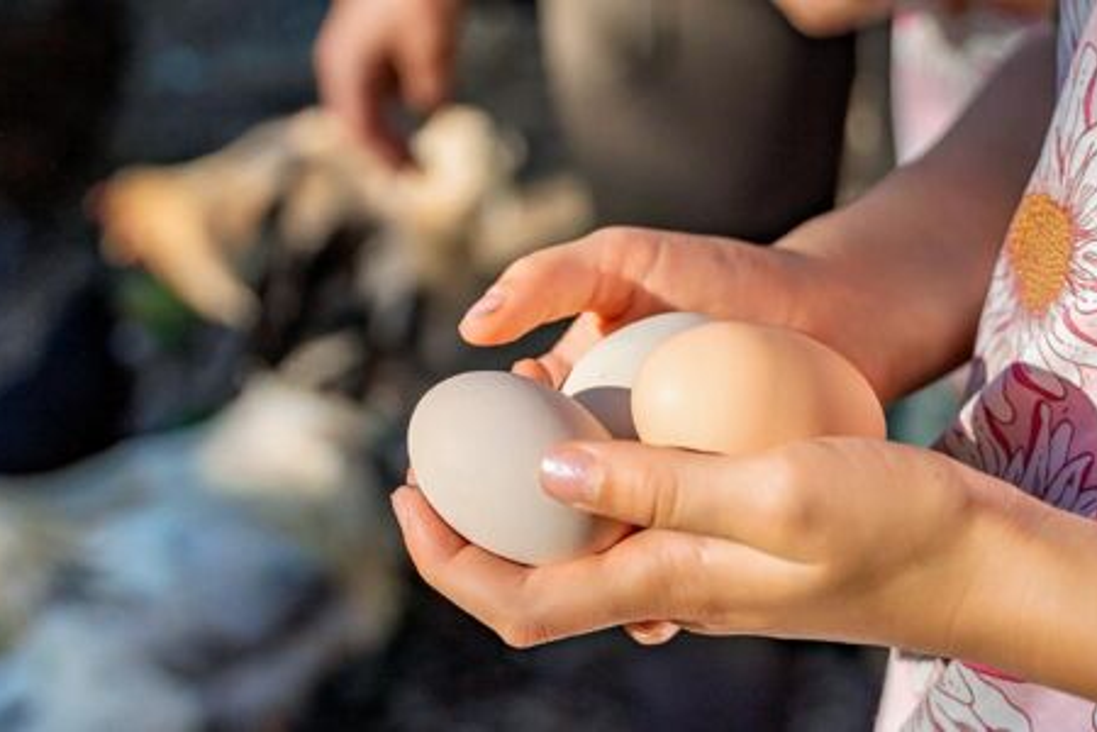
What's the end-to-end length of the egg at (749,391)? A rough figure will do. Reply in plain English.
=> Somewhere around 2 inches.
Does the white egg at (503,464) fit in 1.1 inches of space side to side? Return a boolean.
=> false
